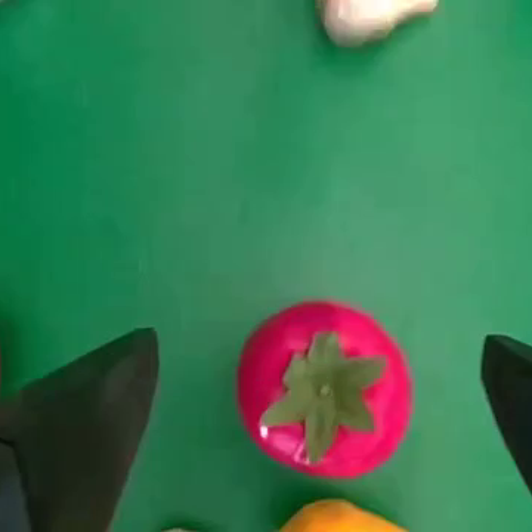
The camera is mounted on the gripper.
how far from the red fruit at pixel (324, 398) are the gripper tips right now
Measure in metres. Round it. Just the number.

0.05

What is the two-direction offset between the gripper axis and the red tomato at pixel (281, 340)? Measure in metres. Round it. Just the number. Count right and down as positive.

-0.01, 0.03

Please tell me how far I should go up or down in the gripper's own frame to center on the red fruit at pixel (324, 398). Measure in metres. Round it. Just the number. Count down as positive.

0.04

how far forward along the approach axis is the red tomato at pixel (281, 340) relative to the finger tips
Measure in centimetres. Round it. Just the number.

6

